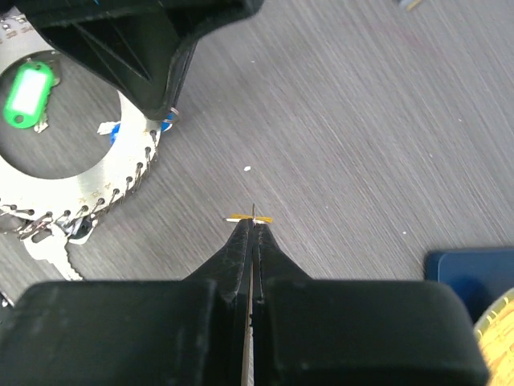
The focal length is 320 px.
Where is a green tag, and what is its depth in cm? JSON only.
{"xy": [27, 100], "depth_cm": 21.2}
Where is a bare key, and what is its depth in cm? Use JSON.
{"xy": [50, 249], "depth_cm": 21.4}
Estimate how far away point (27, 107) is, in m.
0.212
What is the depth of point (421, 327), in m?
0.031
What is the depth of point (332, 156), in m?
0.294
